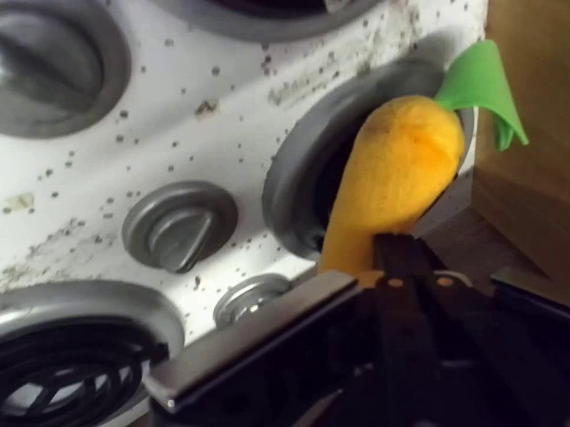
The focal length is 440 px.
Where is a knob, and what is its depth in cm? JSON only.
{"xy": [182, 229], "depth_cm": 19.4}
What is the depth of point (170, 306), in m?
0.24
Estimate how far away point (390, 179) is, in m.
0.16
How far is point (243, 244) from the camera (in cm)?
24.0
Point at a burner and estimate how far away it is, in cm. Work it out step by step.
Location: (313, 166)
Opposite edges: (275, 235), (398, 62)
Size in the image = √((398 − 275)² + (235 − 62)²) = 212 px
True size ≈ 10.8 cm
Depth = focal length × true size / size in the image = 440 × 10.8 / 212 = 22.4 cm
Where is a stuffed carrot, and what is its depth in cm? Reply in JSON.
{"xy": [393, 172], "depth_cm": 16.0}
